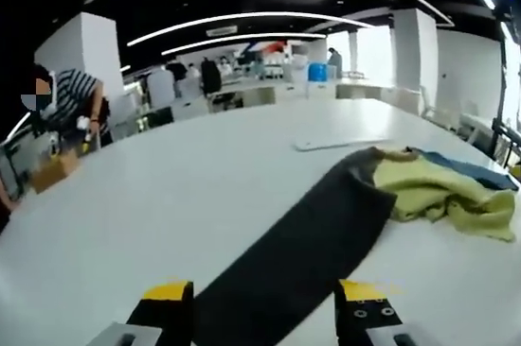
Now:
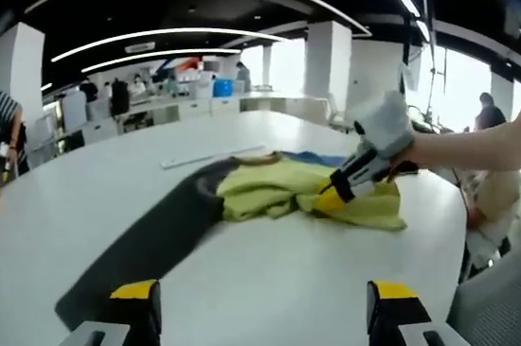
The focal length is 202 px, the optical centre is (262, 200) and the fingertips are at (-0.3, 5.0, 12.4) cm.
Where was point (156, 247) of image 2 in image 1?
[328, 243]
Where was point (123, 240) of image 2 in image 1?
[283, 227]
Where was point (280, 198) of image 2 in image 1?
[438, 200]
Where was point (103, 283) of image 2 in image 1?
[265, 273]
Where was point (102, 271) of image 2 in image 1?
[261, 260]
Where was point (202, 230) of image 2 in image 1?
[380, 227]
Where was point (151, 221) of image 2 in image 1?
[309, 211]
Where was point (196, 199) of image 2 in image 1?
[363, 192]
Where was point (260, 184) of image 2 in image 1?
[426, 182]
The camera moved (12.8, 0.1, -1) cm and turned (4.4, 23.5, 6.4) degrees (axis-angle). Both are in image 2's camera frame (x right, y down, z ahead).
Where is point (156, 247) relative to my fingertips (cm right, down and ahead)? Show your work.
Same point in image 1: (328, 243)
Lens distortion: too large to triangulate
Depth by eye ≈ 23.3 cm
Right of the camera ≈ -13.9 cm
Down from the camera ≈ 6.2 cm
Offset = (right, down, depth) − fingertips = (-13.9, 6.2, 23.3) − (-0.3, 5.0, 12.4) = (-13.6, 1.2, 10.9) cm
Between the fingers? no
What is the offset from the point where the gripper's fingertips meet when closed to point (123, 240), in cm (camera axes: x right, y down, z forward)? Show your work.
Same point in image 1: (283, 227)
Lens distortion: too large to triangulate
Depth by eye ≈ 23.6 cm
Right of the camera ≈ -20.1 cm
Down from the camera ≈ 5.8 cm
Offset = (right, down, depth) − fingertips = (-20.1, 5.8, 23.6) − (-0.3, 5.0, 12.4) = (-19.8, 0.8, 11.2) cm
Between the fingers? no
